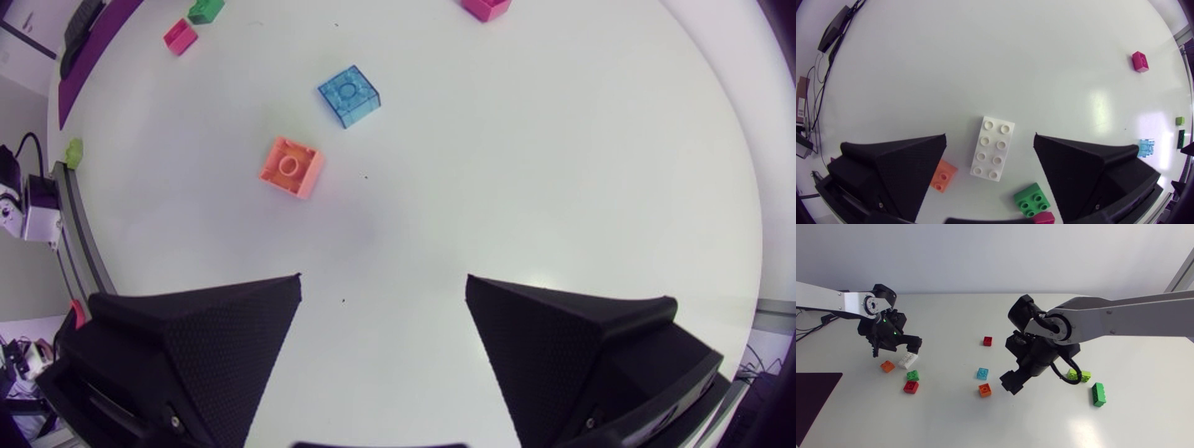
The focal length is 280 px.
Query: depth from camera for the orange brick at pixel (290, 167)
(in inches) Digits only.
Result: 7.0
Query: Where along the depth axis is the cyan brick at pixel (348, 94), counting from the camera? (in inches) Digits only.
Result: 7.0
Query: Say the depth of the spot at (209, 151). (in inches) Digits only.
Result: 7.8
